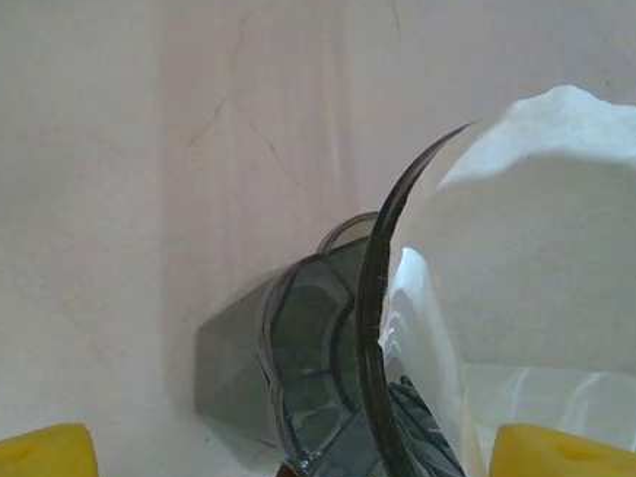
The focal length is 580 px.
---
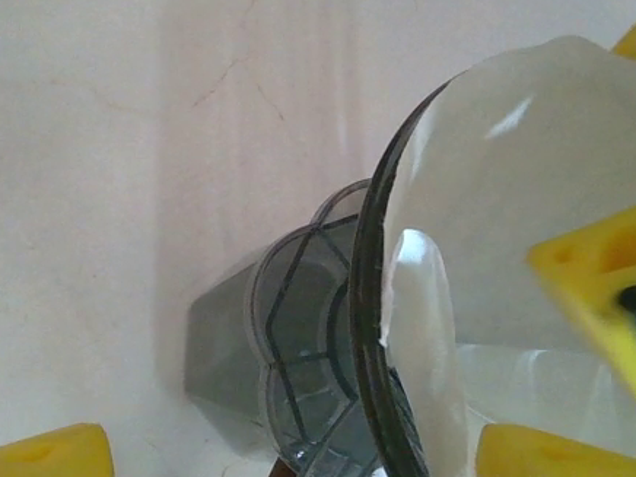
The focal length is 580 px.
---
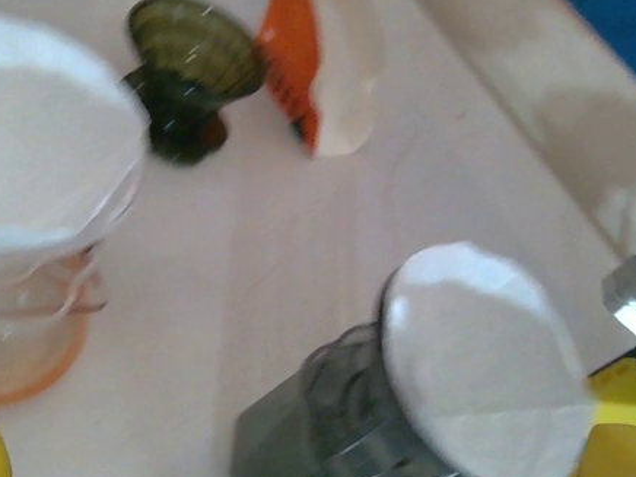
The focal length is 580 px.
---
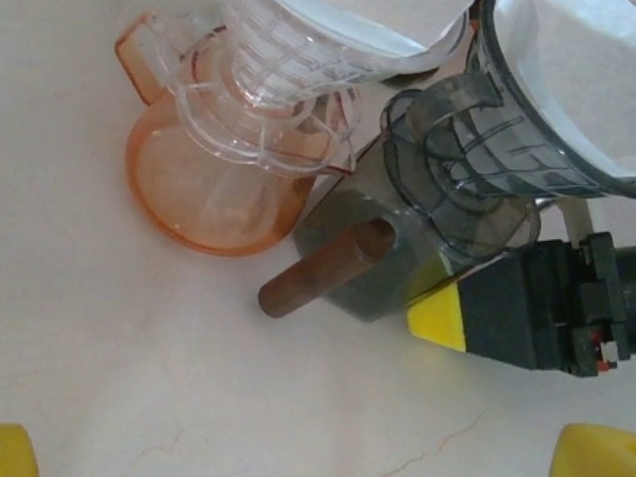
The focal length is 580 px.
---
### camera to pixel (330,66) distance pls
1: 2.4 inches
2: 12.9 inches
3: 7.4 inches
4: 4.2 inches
3

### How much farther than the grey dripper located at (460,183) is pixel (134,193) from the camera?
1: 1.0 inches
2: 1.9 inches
2

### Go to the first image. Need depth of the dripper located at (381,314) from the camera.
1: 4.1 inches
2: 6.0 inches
1

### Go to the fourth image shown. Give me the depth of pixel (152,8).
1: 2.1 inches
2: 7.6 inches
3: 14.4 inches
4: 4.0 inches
3

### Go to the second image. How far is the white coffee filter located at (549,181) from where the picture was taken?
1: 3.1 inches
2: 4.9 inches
2

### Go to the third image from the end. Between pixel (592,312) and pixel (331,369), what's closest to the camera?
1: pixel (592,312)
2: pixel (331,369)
1

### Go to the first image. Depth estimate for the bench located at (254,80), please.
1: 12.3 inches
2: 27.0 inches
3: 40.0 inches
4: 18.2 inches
1

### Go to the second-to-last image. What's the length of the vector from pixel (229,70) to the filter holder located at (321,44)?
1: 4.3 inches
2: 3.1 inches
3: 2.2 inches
2

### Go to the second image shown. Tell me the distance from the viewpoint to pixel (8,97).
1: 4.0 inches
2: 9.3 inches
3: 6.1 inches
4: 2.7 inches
2

